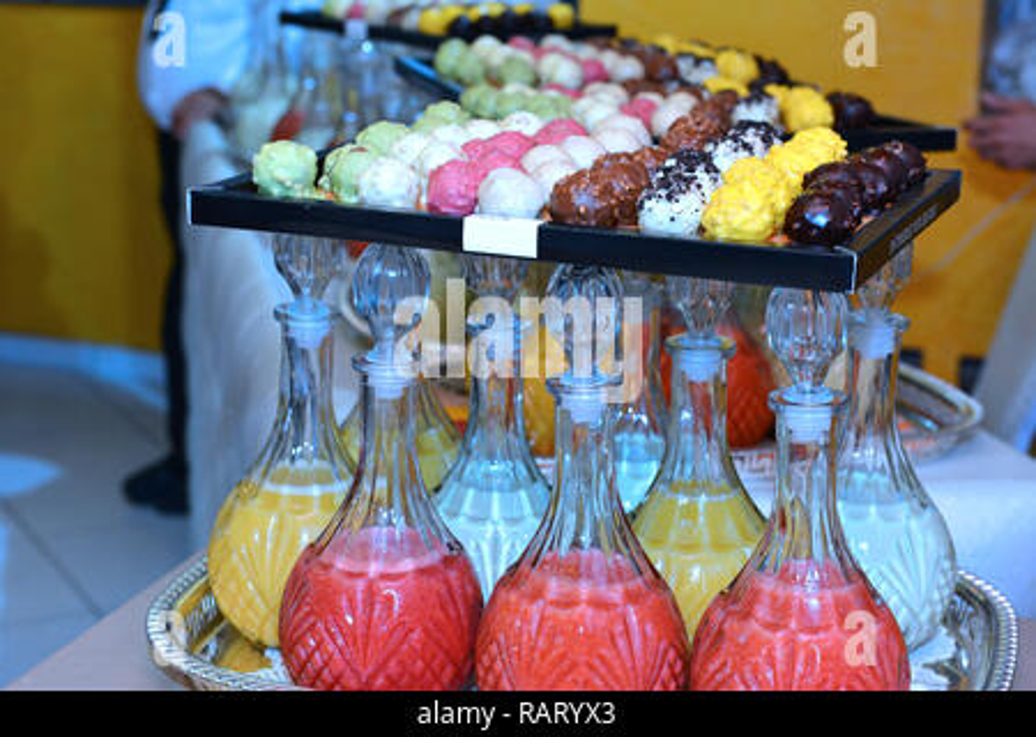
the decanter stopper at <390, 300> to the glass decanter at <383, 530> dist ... 0.13 m.
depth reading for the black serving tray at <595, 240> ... 1.18 m.
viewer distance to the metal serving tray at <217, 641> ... 1.32 m.
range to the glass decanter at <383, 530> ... 1.20 m.
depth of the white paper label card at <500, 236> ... 1.19 m.
